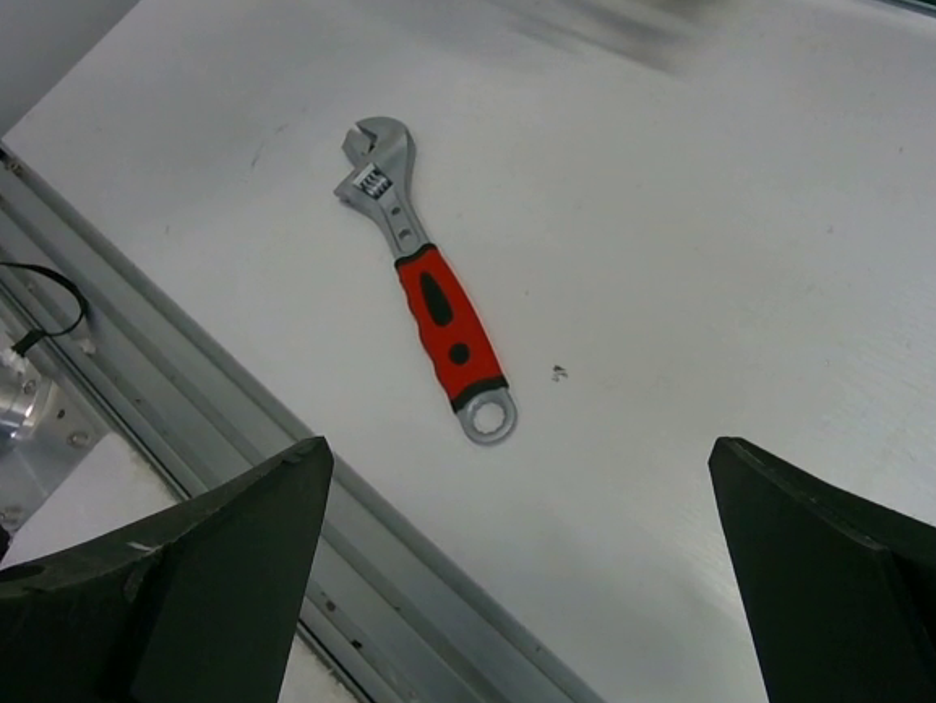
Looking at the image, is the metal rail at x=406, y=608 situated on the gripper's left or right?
Left
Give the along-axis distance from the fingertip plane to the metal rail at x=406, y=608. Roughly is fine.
~4 cm
